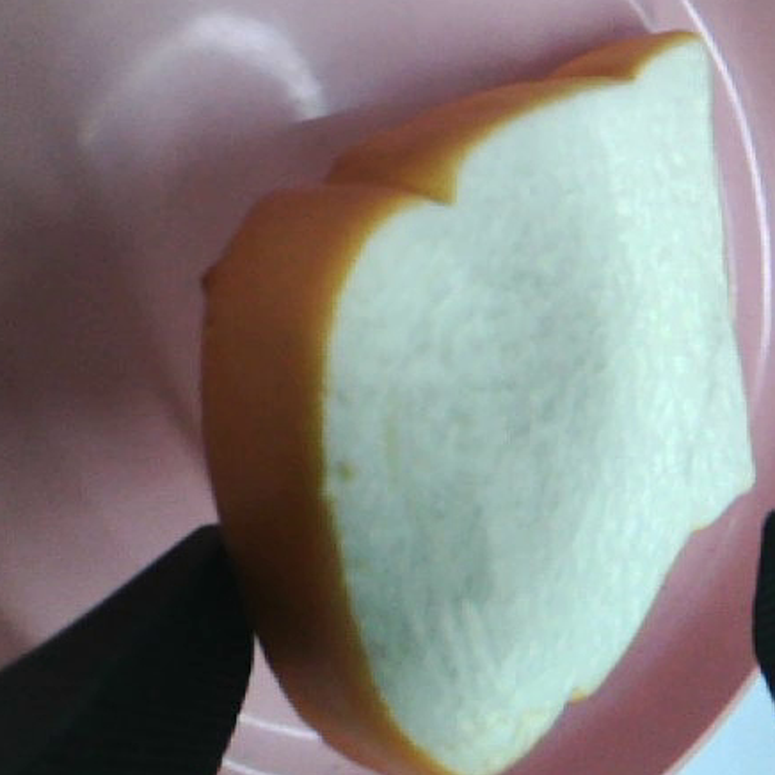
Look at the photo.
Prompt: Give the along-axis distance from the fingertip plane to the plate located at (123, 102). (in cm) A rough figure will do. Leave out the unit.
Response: 4

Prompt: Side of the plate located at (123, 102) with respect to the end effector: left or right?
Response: left

